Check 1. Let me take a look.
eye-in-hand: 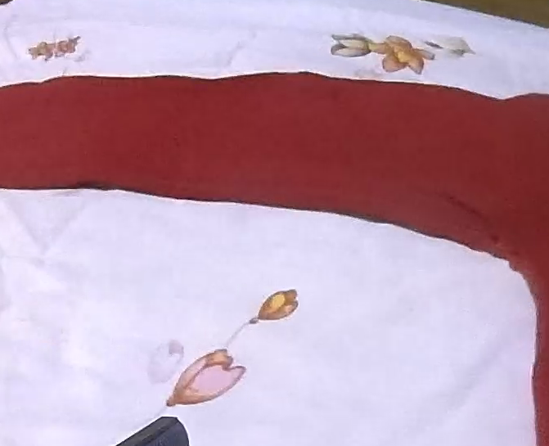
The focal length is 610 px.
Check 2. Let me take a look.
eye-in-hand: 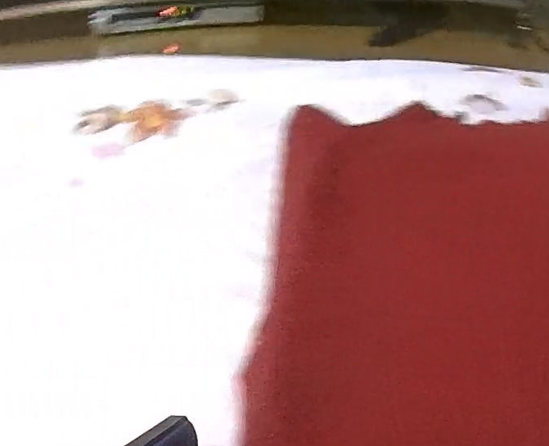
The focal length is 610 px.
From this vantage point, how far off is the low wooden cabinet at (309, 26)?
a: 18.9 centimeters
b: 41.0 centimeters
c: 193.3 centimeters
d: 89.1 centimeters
d
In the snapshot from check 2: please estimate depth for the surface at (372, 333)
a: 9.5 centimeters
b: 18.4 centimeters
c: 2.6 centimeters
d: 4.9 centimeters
b
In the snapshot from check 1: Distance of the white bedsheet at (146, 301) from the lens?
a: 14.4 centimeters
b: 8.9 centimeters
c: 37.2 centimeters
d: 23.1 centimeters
d
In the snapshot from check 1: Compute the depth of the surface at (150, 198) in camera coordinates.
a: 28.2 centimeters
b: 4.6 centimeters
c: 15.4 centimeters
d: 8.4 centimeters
a
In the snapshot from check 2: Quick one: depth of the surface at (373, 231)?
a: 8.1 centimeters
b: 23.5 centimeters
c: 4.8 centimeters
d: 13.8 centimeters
b
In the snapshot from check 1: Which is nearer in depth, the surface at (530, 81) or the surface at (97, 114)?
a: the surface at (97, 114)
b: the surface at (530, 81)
a
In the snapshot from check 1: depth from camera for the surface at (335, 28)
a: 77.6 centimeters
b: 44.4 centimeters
b
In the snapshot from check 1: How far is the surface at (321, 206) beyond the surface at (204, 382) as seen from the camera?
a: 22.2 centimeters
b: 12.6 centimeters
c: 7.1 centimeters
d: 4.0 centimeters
c
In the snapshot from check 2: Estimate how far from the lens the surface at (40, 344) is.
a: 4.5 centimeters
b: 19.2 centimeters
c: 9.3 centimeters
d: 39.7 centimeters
b
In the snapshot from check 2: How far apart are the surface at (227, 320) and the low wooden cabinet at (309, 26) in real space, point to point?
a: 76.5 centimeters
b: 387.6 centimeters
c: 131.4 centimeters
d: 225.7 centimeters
a
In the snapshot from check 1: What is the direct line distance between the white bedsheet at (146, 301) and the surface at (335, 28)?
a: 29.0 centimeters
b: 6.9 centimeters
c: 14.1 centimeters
a
